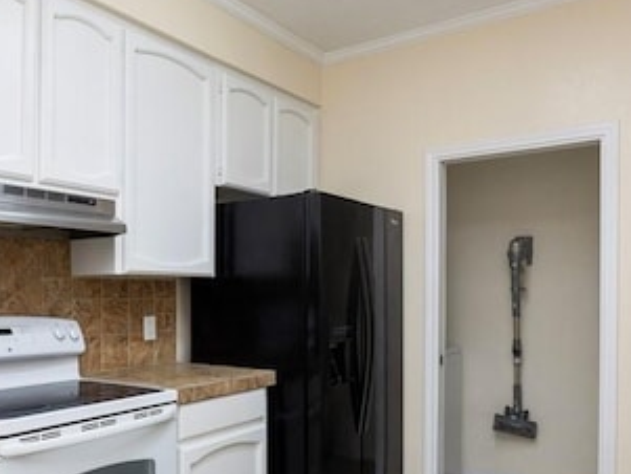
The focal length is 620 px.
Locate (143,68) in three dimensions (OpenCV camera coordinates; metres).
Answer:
(-0.68, -0.65, 2.42)

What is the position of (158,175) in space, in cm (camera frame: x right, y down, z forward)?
(-64, -24, 244)

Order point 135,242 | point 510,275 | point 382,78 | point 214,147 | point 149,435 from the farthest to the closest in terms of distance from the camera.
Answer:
point 510,275 → point 382,78 → point 214,147 → point 135,242 → point 149,435

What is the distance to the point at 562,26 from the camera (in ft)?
9.91

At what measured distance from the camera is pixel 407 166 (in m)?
3.31

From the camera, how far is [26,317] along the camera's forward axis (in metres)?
2.13

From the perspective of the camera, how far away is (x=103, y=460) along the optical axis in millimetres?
1755

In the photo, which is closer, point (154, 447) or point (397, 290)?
point (154, 447)

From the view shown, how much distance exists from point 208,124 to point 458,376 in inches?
93.4

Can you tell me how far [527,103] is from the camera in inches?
120

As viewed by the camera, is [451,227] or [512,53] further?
[451,227]

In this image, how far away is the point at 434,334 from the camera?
318cm

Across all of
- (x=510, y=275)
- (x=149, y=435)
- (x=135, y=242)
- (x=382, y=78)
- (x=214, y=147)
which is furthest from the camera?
(x=510, y=275)

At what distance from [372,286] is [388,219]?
0.37 meters

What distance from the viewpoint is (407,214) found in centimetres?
328

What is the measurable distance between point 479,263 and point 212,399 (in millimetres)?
2442

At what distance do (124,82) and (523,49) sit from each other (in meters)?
1.83

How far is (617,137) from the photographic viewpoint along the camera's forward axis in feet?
9.38

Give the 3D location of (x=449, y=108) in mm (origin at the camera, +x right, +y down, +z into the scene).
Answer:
(626, -609, 3226)

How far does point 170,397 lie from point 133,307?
0.75 m

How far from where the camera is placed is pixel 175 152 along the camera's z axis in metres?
2.54

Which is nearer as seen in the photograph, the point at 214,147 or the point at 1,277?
the point at 1,277

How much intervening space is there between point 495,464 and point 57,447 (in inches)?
126
